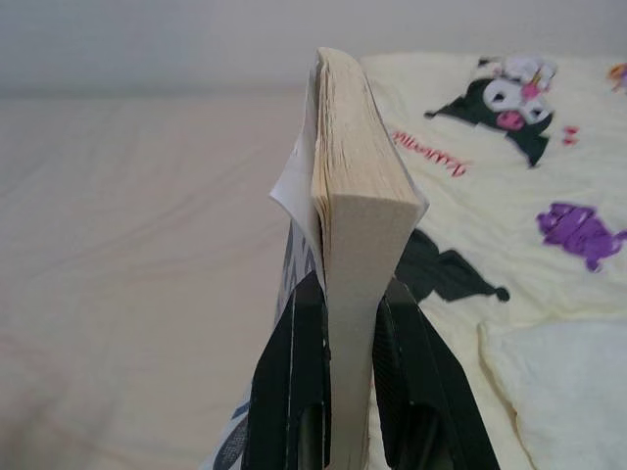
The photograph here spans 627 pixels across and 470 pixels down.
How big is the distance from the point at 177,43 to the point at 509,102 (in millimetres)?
677

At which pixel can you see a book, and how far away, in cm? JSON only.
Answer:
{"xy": [355, 230], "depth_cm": 7.7}

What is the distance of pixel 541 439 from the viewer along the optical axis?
35.1 centimetres

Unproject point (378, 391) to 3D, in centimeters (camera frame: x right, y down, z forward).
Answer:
(1.4, 3.4, 8.3)

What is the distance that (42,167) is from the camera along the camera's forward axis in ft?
2.59

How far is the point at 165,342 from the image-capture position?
1.632 feet

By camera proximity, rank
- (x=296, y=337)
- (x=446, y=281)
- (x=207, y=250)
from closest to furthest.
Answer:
(x=296, y=337)
(x=446, y=281)
(x=207, y=250)

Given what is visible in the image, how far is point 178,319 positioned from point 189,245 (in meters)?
0.13

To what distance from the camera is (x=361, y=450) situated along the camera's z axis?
0.11m

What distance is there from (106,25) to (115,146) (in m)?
0.26

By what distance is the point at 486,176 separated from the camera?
0.62 m

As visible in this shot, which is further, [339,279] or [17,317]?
[17,317]

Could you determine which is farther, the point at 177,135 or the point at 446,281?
the point at 177,135

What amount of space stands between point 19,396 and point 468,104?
2.617 ft

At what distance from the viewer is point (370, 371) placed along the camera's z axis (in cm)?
9.4

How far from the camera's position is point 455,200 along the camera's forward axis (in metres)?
0.59

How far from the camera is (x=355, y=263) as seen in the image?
0.08 meters

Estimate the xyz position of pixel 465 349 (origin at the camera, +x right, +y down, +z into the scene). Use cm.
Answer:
(16.3, 12.6, 42.2)
